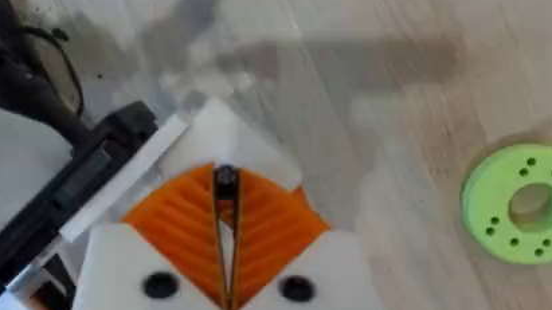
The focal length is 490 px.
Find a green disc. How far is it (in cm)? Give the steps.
Pixel: (529, 236)
Edges: (531, 144), (531, 263)
Size in pixels = 263 − 144 = 119 px
Real size ≈ 9.0 cm
Distance from the camera = focal length × real size / size in pixels = 490 × 9.0 / 119 = 37.1 cm
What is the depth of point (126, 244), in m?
0.133
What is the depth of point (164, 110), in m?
0.390
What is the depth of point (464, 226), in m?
0.383
